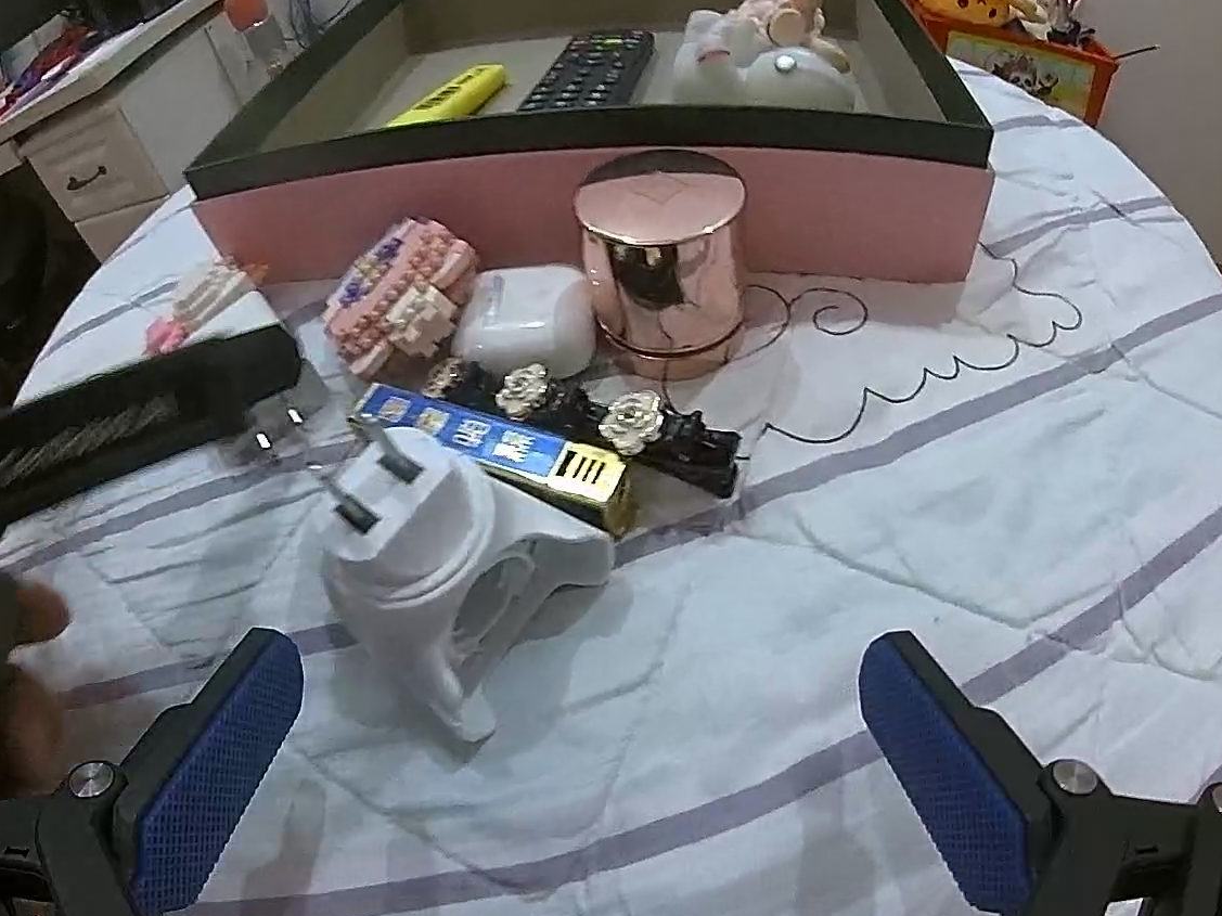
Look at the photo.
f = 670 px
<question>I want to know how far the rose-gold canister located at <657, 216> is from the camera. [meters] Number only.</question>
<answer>0.161</answer>
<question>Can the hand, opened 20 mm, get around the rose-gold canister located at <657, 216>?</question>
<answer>No.</answer>
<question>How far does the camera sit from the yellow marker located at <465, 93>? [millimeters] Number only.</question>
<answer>285</answer>
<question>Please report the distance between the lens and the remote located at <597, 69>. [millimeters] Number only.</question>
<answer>276</answer>
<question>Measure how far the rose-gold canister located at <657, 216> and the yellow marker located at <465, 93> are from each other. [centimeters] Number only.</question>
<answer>18.2</answer>
